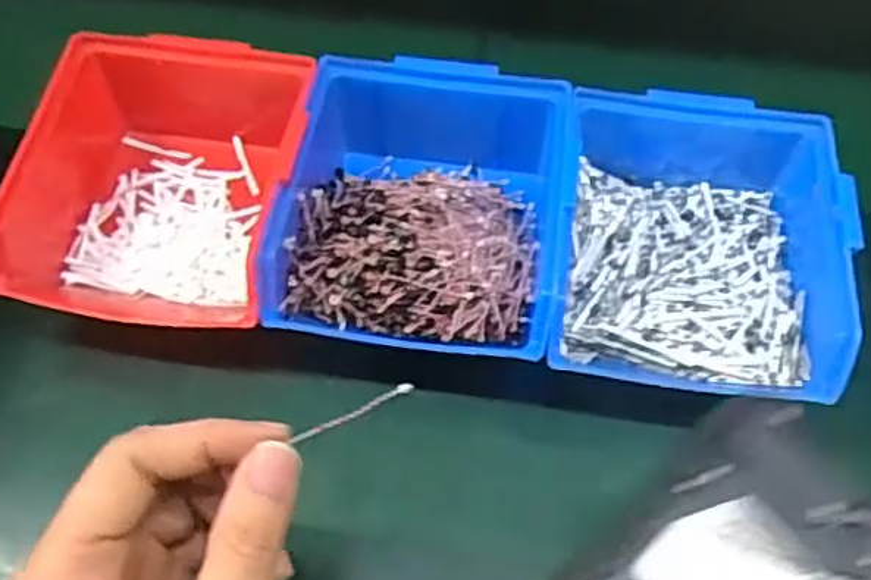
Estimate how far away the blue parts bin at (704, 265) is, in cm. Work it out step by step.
Endpoints: (559, 245), (863, 245)
Physical size ≈ 14.3 cm
Size in pixels = 863 - 559 = 304 px
Focal length ≈ 850 px
Distance = focal length * physical size / size in pixels = 850 * 14.3 / 304 = 40.0 cm
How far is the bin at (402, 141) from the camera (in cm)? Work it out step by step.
Endpoints: (262, 238), (555, 270)
Physical size ≈ 13.8 cm
Size in pixels = sqrt((555 - 262)^2 + (270 - 238)^2) = 295 px
Distance = focal length * physical size / size in pixels = 850 * 13.8 / 295 = 39.8 cm
